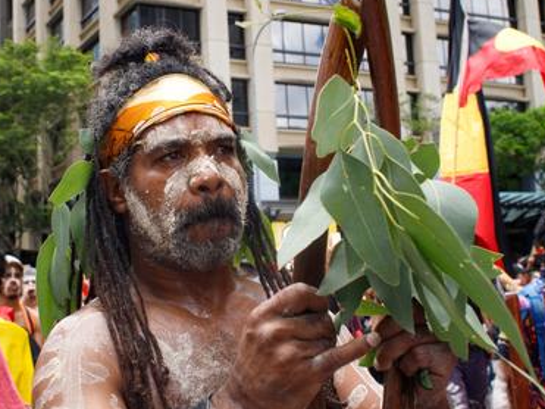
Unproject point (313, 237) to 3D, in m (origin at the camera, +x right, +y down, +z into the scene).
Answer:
(0.06, 0.05, 1.26)

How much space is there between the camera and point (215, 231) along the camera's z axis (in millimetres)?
1789

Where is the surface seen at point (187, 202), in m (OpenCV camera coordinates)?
(-0.19, 0.00, 1.79)

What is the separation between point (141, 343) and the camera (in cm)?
178

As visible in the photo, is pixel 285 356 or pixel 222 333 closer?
pixel 285 356

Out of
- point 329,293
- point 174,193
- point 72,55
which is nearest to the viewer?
point 329,293

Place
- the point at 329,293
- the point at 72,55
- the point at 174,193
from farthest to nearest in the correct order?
the point at 72,55 > the point at 174,193 > the point at 329,293

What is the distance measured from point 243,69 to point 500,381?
25202 millimetres

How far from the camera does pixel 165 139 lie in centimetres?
185

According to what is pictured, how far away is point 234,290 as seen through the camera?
2.01 metres

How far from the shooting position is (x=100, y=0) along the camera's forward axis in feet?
99.4

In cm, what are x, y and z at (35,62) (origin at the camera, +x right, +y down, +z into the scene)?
(-788, -473, 2680)

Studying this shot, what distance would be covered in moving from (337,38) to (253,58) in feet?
91.0

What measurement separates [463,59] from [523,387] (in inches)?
158

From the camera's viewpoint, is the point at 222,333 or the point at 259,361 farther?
the point at 222,333

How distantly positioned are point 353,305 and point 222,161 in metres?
0.64

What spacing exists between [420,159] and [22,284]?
6.02m

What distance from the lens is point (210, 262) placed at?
1.84m

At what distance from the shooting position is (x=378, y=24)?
148cm

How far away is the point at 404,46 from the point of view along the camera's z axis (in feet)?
108

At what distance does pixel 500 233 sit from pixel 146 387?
441cm

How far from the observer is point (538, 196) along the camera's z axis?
100 ft

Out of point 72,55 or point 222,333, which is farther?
point 72,55
